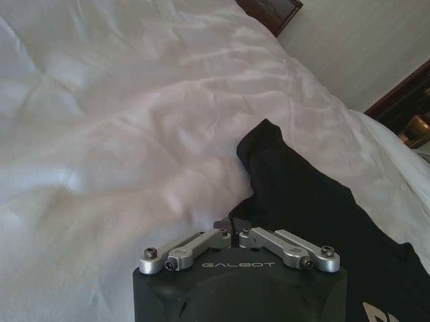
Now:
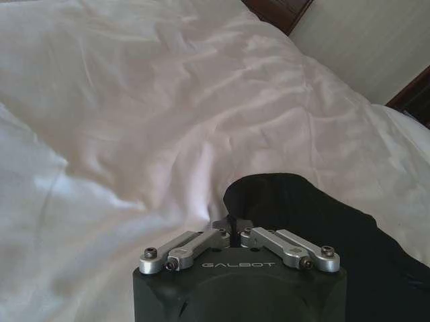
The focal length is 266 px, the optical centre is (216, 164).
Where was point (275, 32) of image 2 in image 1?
[262, 28]
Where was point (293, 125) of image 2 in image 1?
[274, 102]
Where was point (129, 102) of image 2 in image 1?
[117, 44]
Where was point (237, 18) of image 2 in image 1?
[227, 8]
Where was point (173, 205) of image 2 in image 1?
[156, 133]
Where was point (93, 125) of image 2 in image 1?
[80, 51]
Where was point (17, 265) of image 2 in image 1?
out of view
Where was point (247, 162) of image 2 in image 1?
[229, 118]
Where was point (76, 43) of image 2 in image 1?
out of view
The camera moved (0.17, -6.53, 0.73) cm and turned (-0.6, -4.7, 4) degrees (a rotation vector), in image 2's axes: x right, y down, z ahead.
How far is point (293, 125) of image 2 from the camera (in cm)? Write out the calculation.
Same point in image 1: (274, 102)
Lens distortion: small
Without the rotation = (274, 102) rotated by (0.6, 4.7, -4) degrees = (293, 93)
Shift in y = 93 − 125 = -32 px
Pixels from centre = 93 − 164 = -71 px
Depth = (focal length × move down − pixels from centre × move ahead) ÷ shift = (266 × (-6.53) − (-71) × 0.73) ÷ (-32) = (-1736.98 − (-51.83)) ÷ (-32) = -1685.15 ÷ (-32) = 52.7 cm
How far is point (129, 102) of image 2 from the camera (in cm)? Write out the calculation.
Same point in image 1: (117, 44)
Lens distortion: small
Without the rotation = (117, 44) rotated by (0.6, 4.7, -4) degrees = (133, 50)
Shift in y = 50 − 102 = -52 px
Pixels from centre = 50 − 164 = -114 px
Depth = (focal length × move down − pixels from centre × move ahead) ÷ shift = (266 × (-6.53) − (-114) × 0.73) ÷ (-52) = (-1736.98 − (-83.22)) ÷ (-52) = -1653.76 ÷ (-52) = 31.8 cm
